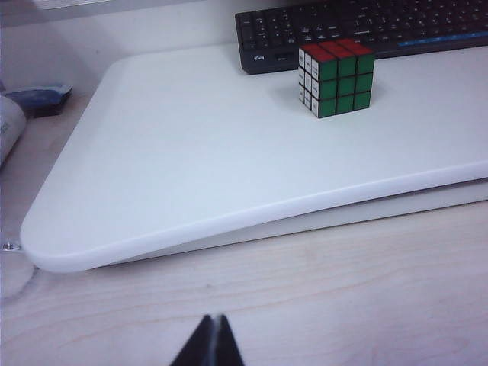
[INFO] the cube located at <334, 69> est. width (cm): 7.4
[INFO] the cube located at <334, 69> range from camera (cm): 33.0
[INFO] the keyboard located at <393, 27> range from camera (cm): 48.1
